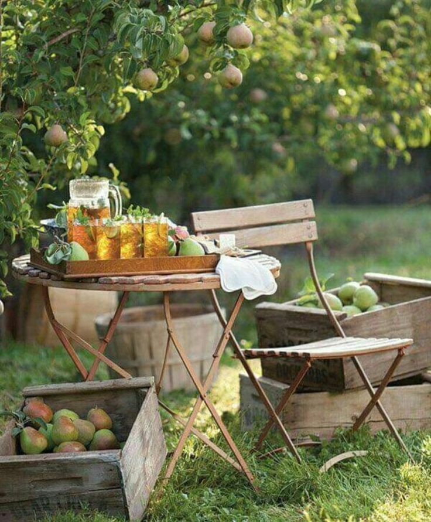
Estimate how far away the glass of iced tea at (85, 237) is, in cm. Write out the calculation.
Endpoints: (89, 221), (89, 259)
Actual size ≈ 12.8 cm
Size in pixels = 259 − 221 = 38 px
Focal length ≈ 1380 px
Depth = focal length × actual size / size in pixels = 1380 × 12.8 / 38 = 464.8 cm
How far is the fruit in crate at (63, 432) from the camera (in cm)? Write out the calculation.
Endpoints: (59, 416), (59, 444)
Actual size ≈ 9.3 cm
Size in pixels = 444 − 416 = 28 px
Depth = focal length × actual size / size in pixels = 1380 × 9.3 / 28 = 458.4 cm
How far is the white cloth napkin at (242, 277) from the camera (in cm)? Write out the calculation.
Endpoints: (219, 278), (274, 278)
Actual size ≈ 19.0 cm
Size in pixels = 274 − 219 = 55 px
Depth = focal length × actual size / size in pixels = 1380 × 19.0 / 55 = 476.7 cm
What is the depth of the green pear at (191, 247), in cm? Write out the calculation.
Endpoints: (178, 251), (204, 251)
Actual size ≈ 9.2 cm
Size in pixels = 204 − 178 = 26 px
Depth = focal length × actual size / size in pixels = 1380 × 9.2 / 26 = 488.3 cm
